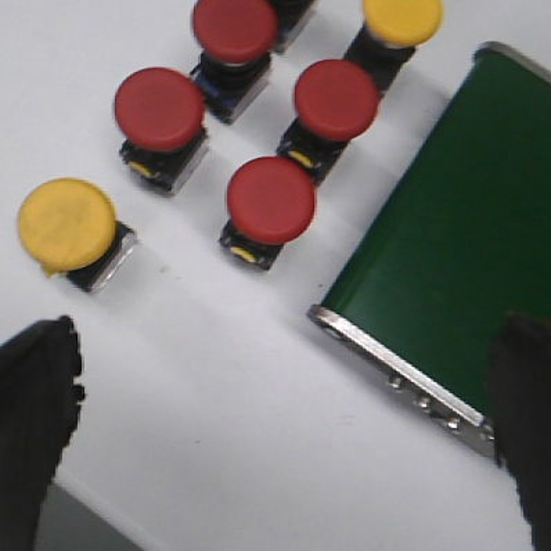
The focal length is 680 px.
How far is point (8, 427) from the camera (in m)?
0.09
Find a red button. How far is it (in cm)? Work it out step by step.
Pixel: (270, 195)
Edges: (227, 200), (314, 200)
Size in pixels = 314 - 227 = 87 px
True size ≈ 3.7 cm
Distance from the camera = focal length * true size / size in pixels = 680 * 3.7 / 87 = 28.9 cm
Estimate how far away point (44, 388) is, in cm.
10.1
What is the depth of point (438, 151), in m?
0.31
